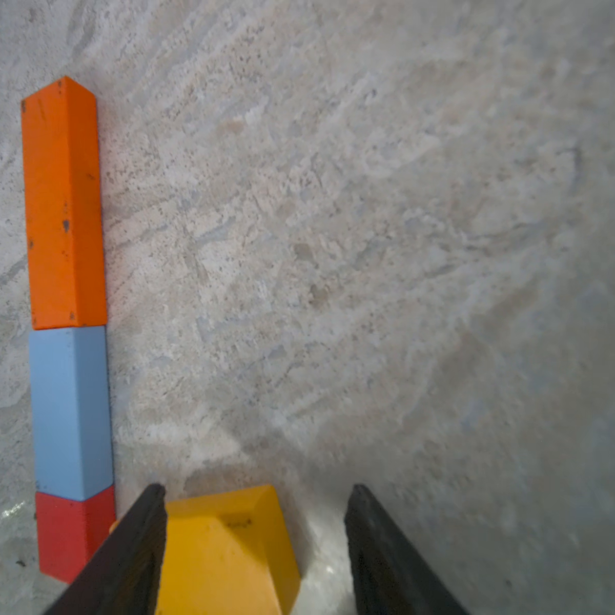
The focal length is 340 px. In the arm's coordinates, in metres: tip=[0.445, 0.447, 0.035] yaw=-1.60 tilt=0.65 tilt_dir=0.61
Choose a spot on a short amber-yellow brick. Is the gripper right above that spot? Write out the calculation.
Short amber-yellow brick: at (225, 554)
Going straight down, the gripper lands at: (271, 492)
Error right in the picture ≈ -0.011 m
Error up in the picture ≈ -0.015 m
Picture right, in the arm's axes = (cos(yaw), sin(yaw)) = (cos(-1.60), sin(-1.60)) = (-0.029, -1.000)
Picture up, in the arm's axes = (-sin(yaw), cos(yaw)) = (1.000, -0.029)
Move = error right × picture right + error up × picture up = -0.011 × (-0.029, -1.000) + (-0.015) × (1.000, -0.029) = (-0.015, 0.011) m
Goal = tip + move = (0.445, 0.447) + (-0.015, 0.011) = (0.430, 0.458) m
Distance to move = √((-0.015)² + 0.011²) = 0.019 m
Lined up (within 0.02 m)? 0.019 < 0.02, so yes
